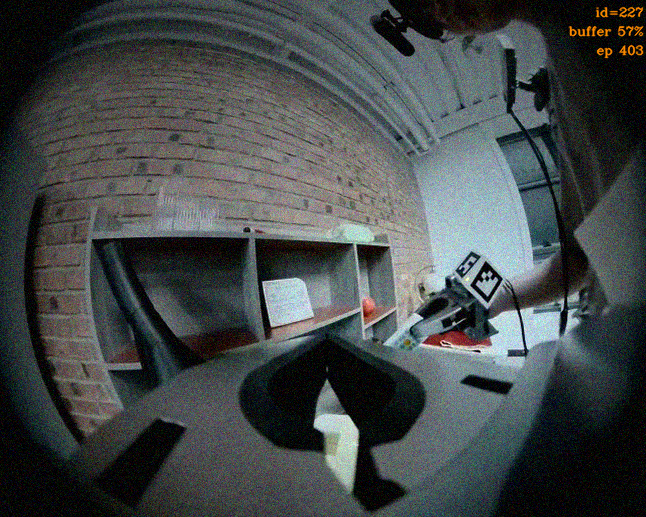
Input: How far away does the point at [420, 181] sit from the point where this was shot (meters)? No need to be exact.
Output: 1.73 metres
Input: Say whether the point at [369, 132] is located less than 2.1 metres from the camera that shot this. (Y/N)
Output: Y
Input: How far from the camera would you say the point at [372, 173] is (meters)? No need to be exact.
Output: 0.93 metres
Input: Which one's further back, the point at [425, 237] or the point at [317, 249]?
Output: The point at [425, 237]
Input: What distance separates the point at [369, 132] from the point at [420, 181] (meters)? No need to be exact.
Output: 1.14 metres
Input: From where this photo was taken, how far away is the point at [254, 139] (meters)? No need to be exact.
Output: 0.44 metres
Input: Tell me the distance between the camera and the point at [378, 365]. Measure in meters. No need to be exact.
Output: 0.06 metres
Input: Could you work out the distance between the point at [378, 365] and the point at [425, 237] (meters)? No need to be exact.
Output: 1.87 metres
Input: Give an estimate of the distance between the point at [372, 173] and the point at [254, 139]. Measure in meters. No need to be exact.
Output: 0.78 metres
